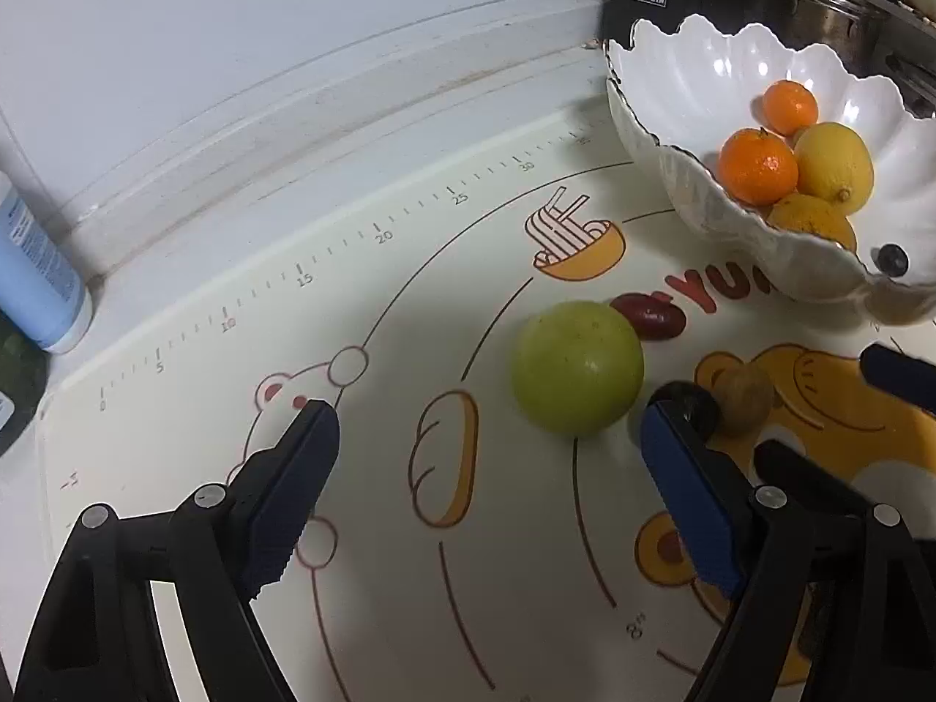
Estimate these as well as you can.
Question: In this photo, which edge of the lemon faces toward the green apple: right or left?
Answer: left

Question: If the wrist camera were aimed at the green apple, which way should it pan to aim at the lemon, left or right?
Answer: right

